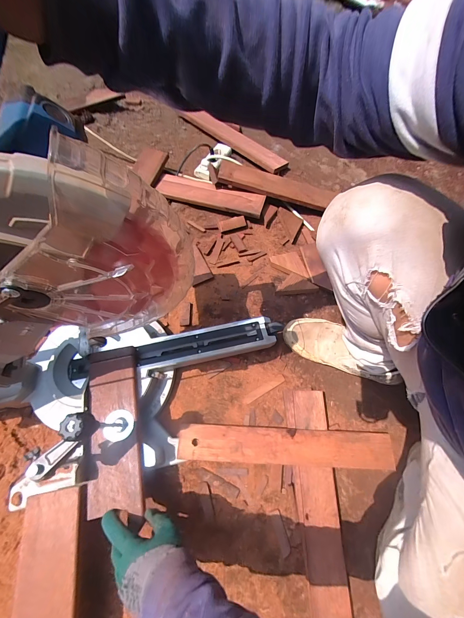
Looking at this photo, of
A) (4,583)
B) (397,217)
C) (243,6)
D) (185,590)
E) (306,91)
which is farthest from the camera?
(4,583)

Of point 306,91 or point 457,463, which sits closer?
point 306,91

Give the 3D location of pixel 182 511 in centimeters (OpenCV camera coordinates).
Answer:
(-9.5, 39.4, 50.1)

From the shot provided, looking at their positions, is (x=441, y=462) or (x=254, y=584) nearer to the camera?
(x=441, y=462)

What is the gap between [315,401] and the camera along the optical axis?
560 mm

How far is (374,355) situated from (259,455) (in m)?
0.301

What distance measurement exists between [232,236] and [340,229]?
0.497 metres

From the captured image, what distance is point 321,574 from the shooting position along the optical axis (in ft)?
1.482

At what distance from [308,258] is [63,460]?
688 millimetres

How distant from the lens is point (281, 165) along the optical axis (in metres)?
0.877

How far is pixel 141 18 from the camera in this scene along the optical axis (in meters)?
0.173

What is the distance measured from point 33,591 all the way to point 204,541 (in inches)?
10.45

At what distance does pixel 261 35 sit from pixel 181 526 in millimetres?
700

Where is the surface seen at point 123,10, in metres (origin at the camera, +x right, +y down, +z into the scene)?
(-0.070, -0.193, 0.167)

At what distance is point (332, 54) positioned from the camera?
0.224 metres

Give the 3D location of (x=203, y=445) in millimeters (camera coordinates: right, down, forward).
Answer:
(-57, 273, 516)

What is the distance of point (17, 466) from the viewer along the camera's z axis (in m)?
0.514

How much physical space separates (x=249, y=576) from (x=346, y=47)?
75.0 centimetres

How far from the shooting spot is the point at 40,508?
431mm

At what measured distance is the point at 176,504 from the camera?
50.5 centimetres

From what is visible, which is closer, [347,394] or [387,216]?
[387,216]

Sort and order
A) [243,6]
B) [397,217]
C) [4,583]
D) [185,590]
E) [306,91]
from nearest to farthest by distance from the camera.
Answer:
[243,6] → [306,91] → [397,217] → [185,590] → [4,583]

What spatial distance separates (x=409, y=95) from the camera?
0.206m
